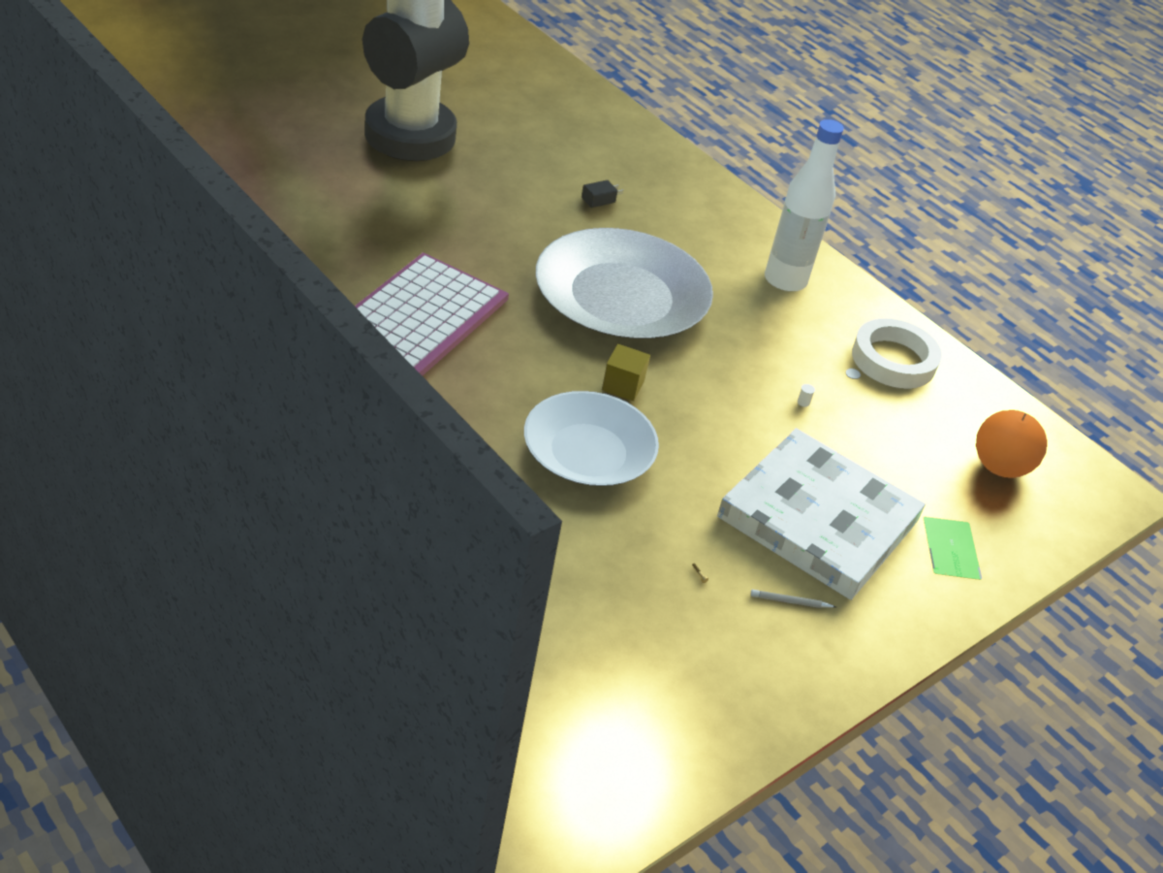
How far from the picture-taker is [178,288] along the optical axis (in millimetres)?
965

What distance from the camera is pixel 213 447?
1.025m

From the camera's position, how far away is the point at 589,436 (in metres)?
1.554

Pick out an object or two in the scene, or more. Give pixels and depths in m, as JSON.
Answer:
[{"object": "block", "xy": [625, 372], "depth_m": 1.593}, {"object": "box", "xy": [822, 512], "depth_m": 1.481}]

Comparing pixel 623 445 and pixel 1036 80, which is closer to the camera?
pixel 623 445

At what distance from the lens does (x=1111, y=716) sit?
226.8 cm

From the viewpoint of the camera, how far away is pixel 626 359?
1605 mm

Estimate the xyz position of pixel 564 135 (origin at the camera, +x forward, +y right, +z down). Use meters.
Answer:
(2.028, -0.025, -0.443)

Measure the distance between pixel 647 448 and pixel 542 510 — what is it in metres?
0.836

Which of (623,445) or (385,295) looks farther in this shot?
(385,295)

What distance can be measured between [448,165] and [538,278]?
30.4 centimetres

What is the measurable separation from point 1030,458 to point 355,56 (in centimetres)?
118.3

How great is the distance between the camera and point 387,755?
0.961 meters

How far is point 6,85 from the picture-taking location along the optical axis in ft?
3.671

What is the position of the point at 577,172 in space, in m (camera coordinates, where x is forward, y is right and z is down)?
(1.960, -0.006, -0.376)

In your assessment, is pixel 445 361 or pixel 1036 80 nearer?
pixel 445 361

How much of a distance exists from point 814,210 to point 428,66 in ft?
1.794

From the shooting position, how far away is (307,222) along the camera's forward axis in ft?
5.844
